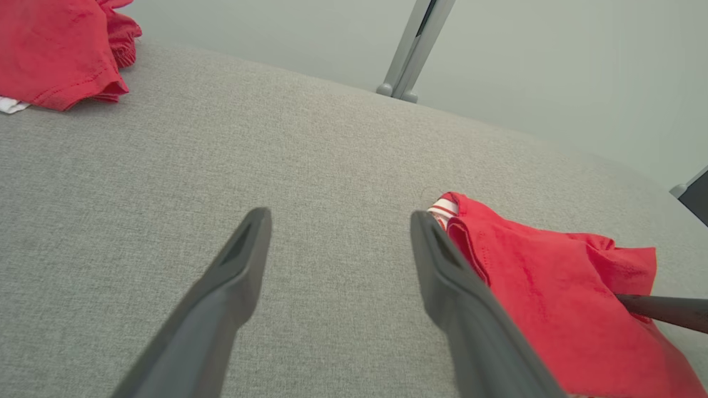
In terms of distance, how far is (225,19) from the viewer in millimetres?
734

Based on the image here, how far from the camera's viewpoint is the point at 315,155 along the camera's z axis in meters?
0.329

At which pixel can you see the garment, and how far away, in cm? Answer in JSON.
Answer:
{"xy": [551, 314], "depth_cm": 26.8}

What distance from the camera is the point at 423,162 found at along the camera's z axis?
38.3 cm

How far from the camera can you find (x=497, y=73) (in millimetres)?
890

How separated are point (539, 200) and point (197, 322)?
423 millimetres

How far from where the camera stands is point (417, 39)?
2.707ft

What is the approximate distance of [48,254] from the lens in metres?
0.189

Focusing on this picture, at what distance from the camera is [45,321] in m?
0.168

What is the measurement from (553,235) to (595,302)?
2.71 inches

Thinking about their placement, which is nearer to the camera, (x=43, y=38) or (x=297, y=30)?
(x=43, y=38)

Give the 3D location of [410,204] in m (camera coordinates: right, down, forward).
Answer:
(0.052, 0.005, 0.325)

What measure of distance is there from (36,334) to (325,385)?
0.158 meters

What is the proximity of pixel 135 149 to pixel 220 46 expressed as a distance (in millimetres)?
604

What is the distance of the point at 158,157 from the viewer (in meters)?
0.264

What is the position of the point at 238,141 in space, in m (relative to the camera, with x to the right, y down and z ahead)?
(-0.104, -0.052, 0.308)

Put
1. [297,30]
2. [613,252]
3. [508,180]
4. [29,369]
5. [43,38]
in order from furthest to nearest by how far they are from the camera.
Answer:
1. [297,30]
2. [508,180]
3. [613,252]
4. [43,38]
5. [29,369]

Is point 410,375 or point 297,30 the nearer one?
point 410,375
